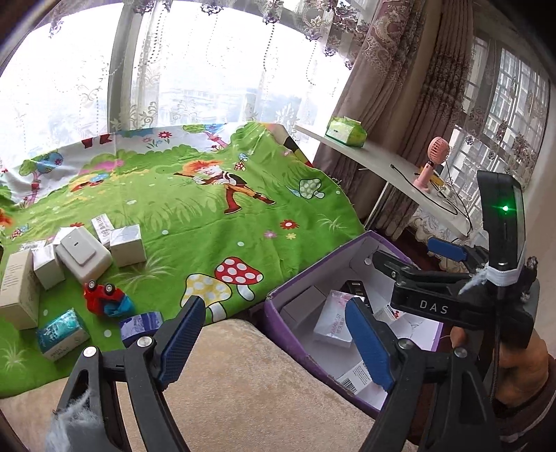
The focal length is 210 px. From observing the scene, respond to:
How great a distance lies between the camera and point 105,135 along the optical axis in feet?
1.435

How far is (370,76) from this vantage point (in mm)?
693

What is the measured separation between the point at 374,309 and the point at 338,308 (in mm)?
127

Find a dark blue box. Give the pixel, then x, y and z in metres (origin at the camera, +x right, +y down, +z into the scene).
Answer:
(141, 327), at (-0.127, 0.083, 0.164)

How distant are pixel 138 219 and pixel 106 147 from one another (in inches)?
14.84

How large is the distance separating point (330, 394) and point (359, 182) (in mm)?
1326

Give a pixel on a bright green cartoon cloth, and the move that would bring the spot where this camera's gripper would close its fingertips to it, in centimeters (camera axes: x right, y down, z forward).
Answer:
[195, 216], offset (-13.5, -7.6, 21.8)

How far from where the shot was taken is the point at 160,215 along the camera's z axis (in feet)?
1.076

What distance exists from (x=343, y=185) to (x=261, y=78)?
798 millimetres

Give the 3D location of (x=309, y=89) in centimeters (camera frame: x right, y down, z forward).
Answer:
(14.3, -61.2, 70.8)

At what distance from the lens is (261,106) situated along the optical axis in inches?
26.40

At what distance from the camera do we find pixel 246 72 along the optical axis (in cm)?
58.7

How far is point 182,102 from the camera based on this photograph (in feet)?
1.806

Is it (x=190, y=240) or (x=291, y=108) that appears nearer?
(x=190, y=240)

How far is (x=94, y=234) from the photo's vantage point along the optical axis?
25.6 centimetres

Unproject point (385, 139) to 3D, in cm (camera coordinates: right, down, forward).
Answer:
(65.9, -59.5, 103.7)

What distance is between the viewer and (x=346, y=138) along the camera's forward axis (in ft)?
2.028

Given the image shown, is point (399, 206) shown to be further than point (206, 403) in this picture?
Yes

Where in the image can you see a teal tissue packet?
[63, 334]

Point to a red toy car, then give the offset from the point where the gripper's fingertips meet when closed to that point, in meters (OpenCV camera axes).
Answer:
[103, 296], offset (-0.182, 0.024, 0.038)

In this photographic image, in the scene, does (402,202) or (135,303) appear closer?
(135,303)
